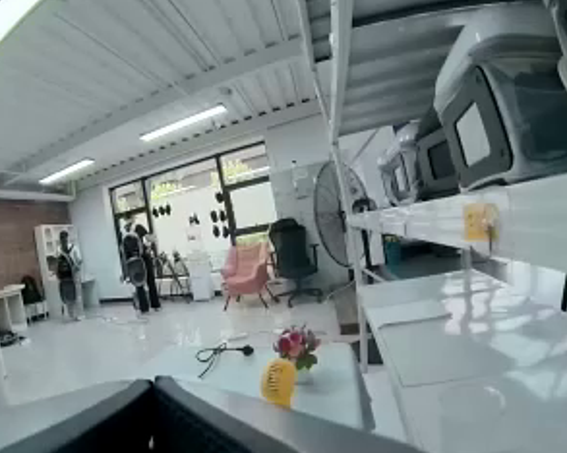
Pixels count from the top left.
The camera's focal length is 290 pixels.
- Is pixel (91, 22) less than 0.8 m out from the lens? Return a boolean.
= False
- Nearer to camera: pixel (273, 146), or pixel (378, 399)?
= pixel (378, 399)
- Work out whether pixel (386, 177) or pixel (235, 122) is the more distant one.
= pixel (235, 122)
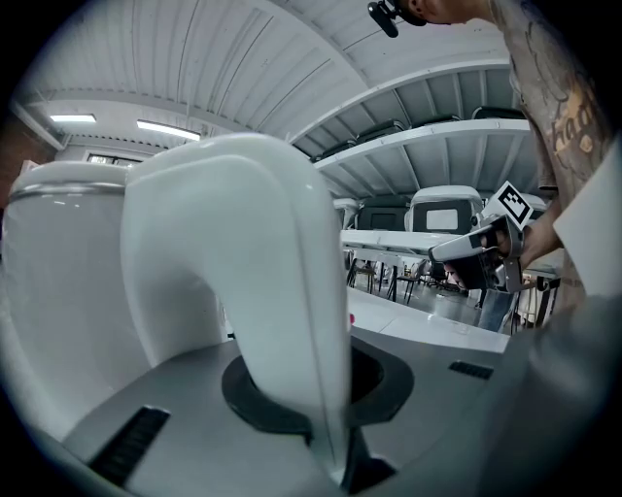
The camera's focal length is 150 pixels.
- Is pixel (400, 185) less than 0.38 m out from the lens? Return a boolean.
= False
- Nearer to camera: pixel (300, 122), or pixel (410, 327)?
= pixel (410, 327)
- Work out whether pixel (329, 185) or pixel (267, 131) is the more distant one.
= pixel (267, 131)
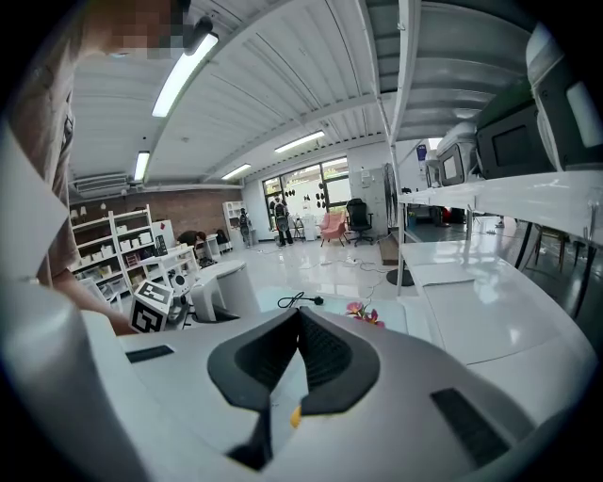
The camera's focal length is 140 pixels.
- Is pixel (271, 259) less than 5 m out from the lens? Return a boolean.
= True
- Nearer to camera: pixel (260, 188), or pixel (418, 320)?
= pixel (418, 320)
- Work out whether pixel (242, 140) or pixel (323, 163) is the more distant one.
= pixel (323, 163)
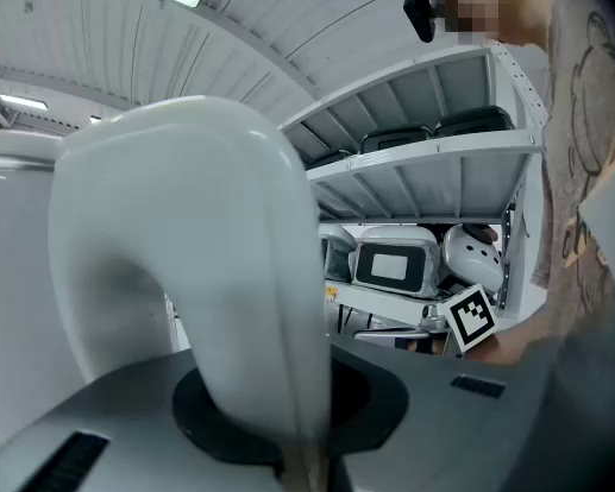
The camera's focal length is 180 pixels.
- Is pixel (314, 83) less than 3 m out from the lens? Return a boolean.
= True
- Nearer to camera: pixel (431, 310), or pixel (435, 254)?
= pixel (431, 310)
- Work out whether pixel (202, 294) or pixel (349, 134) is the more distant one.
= pixel (349, 134)
